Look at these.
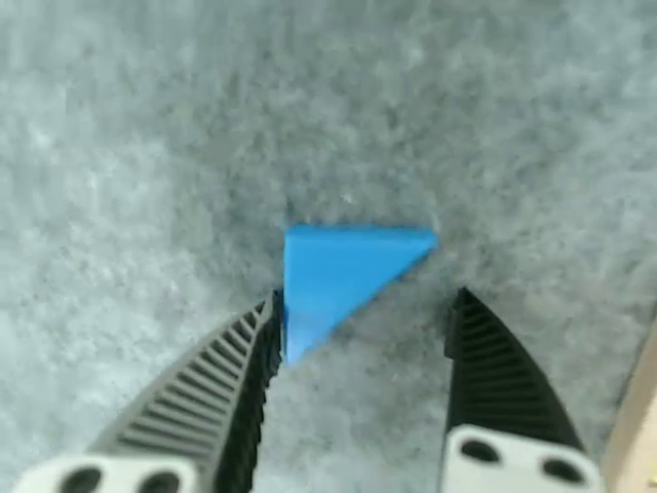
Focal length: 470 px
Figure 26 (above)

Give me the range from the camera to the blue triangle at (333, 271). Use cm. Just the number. 10.5
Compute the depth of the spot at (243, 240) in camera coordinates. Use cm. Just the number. 11.0
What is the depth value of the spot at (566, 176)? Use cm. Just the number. 10.2
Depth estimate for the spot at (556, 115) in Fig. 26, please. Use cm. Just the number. 9.9
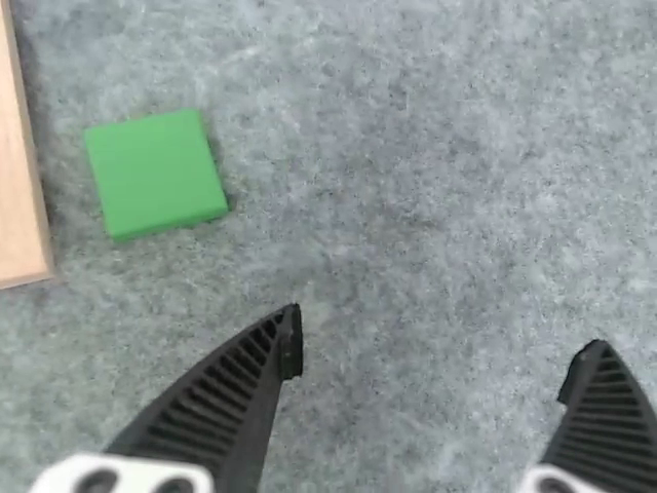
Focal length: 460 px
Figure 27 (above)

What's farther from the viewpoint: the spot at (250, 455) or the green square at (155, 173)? green square at (155, 173)
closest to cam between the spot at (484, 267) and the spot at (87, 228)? spot at (87, 228)
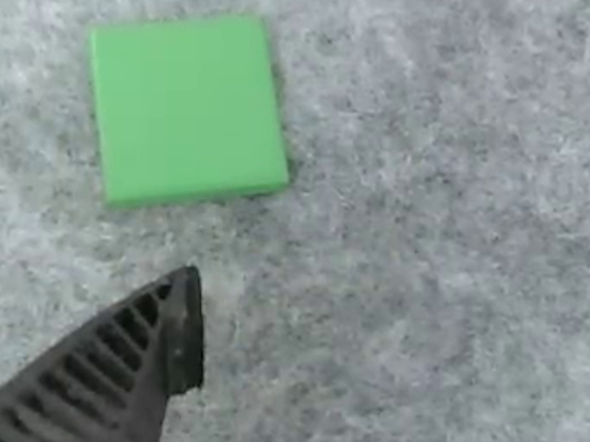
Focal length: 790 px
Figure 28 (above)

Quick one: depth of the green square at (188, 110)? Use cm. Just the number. 15.3
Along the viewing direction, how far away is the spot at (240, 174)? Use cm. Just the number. 15.4
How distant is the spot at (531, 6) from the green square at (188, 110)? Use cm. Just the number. 8.8
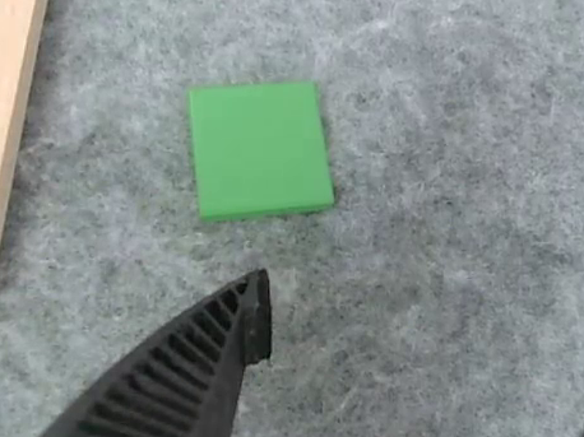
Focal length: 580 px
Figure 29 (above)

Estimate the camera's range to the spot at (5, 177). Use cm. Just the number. 14.8
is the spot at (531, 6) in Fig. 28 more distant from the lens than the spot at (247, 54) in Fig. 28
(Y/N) Y.
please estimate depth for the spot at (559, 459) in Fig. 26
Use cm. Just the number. 7.2
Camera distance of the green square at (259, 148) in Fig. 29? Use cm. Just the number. 15.5
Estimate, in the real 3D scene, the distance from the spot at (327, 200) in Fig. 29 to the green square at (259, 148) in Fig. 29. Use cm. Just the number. 2.3
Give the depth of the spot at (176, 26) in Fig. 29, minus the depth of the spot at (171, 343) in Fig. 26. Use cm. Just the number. 4.5
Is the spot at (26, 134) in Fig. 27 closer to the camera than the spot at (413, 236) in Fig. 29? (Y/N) Y.
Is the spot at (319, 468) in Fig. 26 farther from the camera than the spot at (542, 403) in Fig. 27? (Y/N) N.
